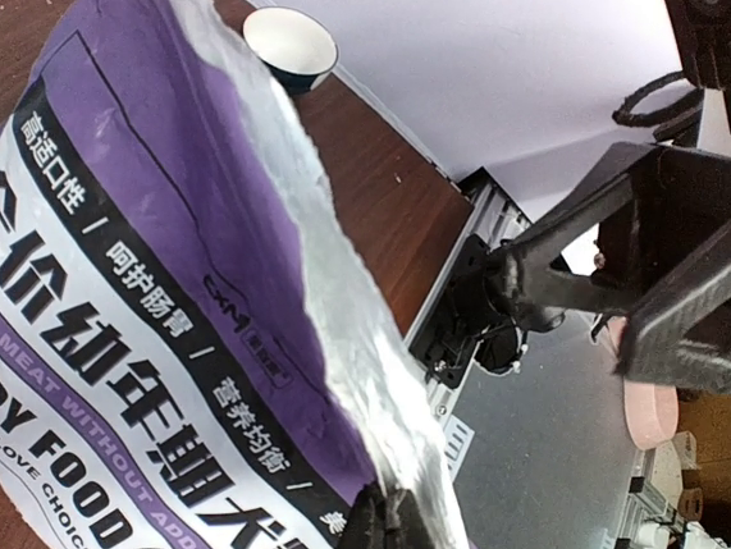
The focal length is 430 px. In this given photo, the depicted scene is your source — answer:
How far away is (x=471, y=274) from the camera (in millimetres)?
461

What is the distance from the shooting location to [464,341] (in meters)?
0.466

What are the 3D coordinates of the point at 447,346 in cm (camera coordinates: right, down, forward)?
(8.8, 7.7, 45.4)

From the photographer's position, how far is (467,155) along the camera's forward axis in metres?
0.595

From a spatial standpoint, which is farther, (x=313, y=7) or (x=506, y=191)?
(x=506, y=191)

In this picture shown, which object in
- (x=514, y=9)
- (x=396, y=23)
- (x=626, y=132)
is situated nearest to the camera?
(x=514, y=9)

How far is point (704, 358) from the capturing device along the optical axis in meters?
0.079

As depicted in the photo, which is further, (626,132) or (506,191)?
(506,191)

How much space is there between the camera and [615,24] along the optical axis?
373 millimetres

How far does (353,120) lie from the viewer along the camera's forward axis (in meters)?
0.511

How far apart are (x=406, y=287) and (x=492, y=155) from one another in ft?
0.831

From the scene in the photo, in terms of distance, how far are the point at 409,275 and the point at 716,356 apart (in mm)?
394

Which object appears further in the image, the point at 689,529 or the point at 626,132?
the point at 689,529

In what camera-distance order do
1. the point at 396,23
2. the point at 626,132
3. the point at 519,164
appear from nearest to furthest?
1. the point at 626,132
2. the point at 396,23
3. the point at 519,164

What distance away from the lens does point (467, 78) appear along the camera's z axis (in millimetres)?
511

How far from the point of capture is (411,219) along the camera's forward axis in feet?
1.652

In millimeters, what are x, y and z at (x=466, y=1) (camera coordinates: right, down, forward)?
(118, -327, 437)

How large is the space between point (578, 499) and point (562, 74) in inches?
22.09

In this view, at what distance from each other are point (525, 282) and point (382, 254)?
13.78 inches

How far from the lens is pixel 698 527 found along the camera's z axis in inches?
23.59

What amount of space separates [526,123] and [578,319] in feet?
1.017

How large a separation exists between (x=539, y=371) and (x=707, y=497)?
2654 millimetres

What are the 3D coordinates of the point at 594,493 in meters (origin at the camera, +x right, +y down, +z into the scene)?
(0.335, 0.321, 0.515)
